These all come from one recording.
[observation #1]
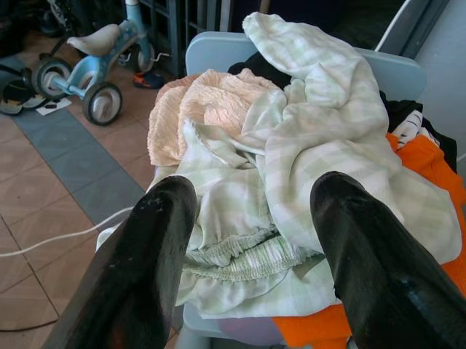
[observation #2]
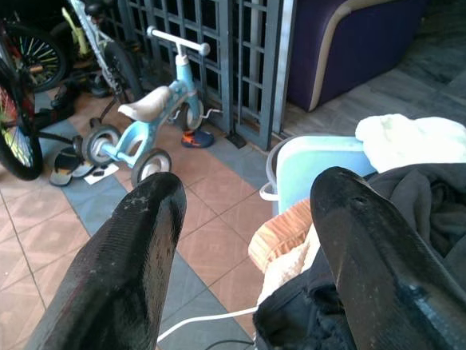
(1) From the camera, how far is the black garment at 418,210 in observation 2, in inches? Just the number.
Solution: 8.4
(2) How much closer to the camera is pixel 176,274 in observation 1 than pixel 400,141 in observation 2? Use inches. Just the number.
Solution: 9.9
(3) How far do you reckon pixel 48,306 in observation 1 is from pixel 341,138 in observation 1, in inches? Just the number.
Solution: 35.8
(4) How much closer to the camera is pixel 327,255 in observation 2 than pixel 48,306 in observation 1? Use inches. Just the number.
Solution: 27.9
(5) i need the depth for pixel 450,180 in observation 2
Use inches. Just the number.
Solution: 9.2
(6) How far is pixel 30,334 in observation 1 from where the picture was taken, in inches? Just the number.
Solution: 30.4
